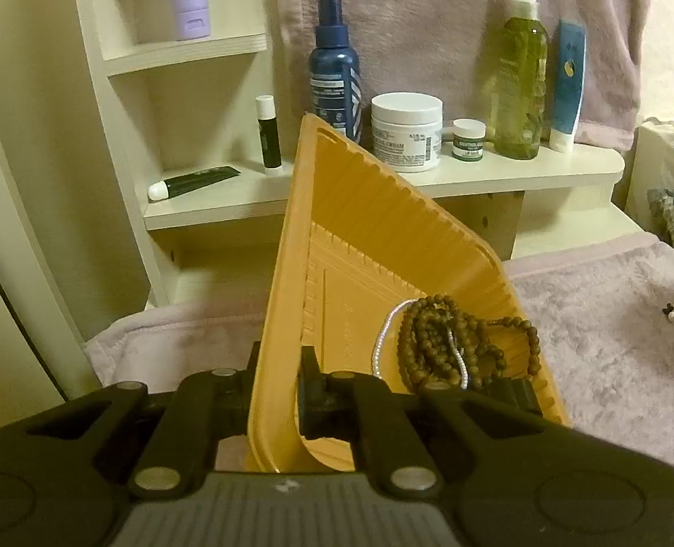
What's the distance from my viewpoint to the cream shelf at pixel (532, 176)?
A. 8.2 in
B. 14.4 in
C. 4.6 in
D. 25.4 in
B. 14.4 in
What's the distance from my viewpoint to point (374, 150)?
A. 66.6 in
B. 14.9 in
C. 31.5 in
B. 14.9 in
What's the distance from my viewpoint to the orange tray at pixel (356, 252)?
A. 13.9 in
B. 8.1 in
A. 13.9 in
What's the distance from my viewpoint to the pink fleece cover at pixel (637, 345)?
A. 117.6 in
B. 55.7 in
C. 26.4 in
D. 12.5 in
D. 12.5 in
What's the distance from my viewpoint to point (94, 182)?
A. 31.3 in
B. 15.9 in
B. 15.9 in
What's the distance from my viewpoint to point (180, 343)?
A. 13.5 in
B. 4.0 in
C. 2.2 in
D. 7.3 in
A. 13.5 in
